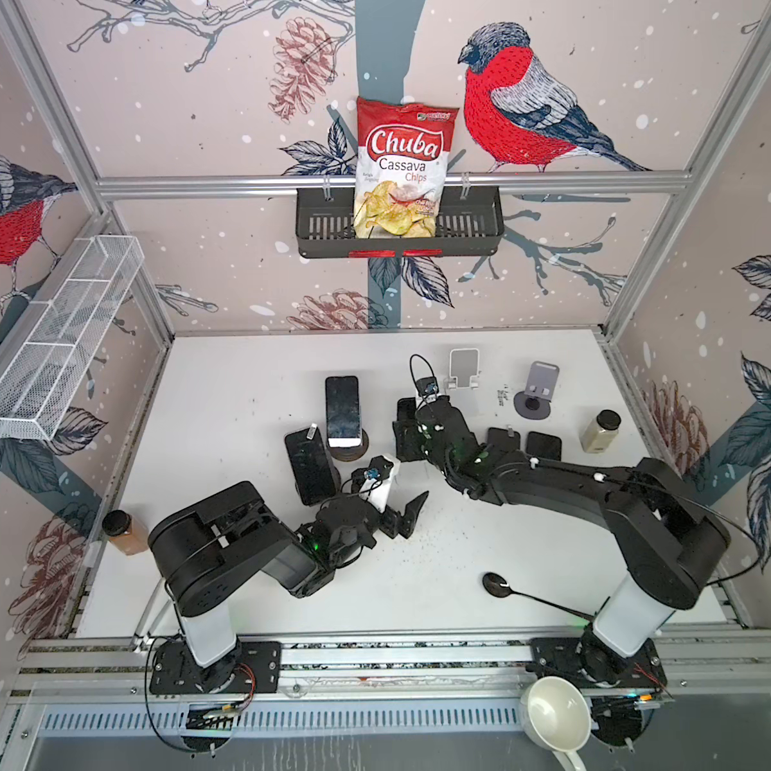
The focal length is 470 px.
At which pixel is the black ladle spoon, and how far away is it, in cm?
(496, 585), 81.2 cm
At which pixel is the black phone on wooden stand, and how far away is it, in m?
(342, 393), 0.962 m
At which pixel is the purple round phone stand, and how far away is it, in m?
(541, 380), 1.025 m
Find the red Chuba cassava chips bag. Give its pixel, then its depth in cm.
(403, 147), 84.4 cm
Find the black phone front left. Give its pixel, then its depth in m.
(312, 470), 0.897 m
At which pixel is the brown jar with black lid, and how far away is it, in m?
(115, 526), 0.800 m
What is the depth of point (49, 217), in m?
0.849
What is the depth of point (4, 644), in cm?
73.5
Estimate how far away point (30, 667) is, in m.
0.755
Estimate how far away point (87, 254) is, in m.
0.888
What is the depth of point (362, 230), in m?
0.902
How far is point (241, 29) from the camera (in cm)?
78.1
